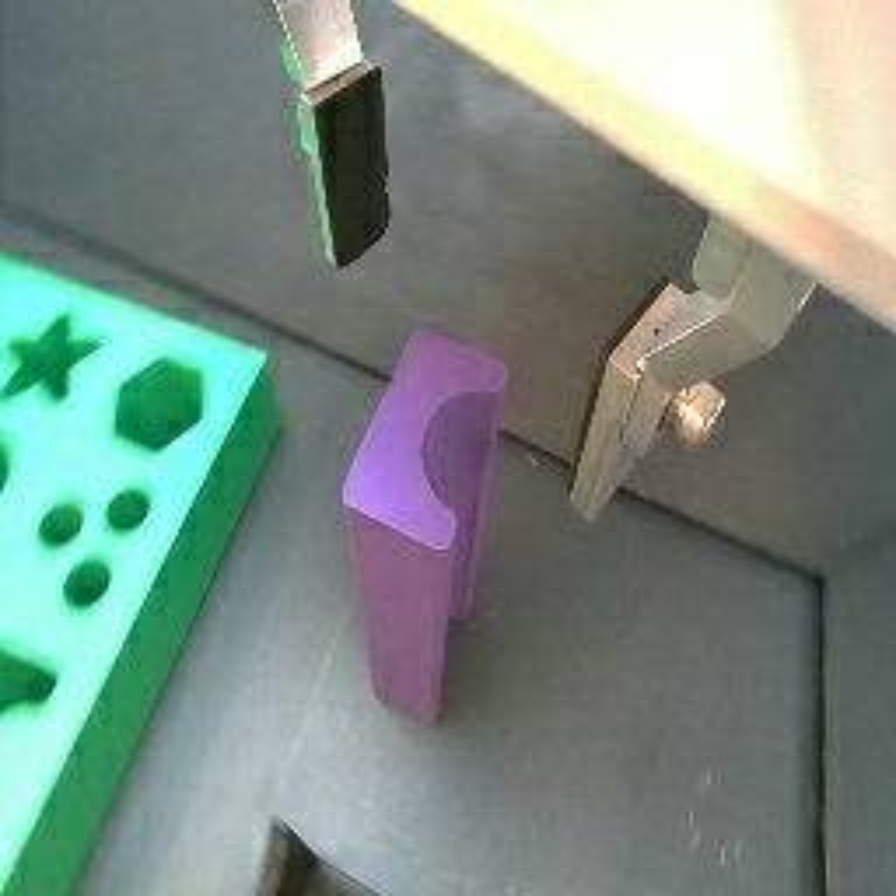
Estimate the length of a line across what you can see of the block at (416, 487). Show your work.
Real span ≈ 14.6 cm
Edge pixels: (384, 697), (440, 337)
Span in the image = sqrt((440 - 384)^2 + (697 - 337)^2) = 364 px
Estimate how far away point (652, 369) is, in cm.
10.8
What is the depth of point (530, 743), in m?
0.278
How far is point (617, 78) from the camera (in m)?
0.075
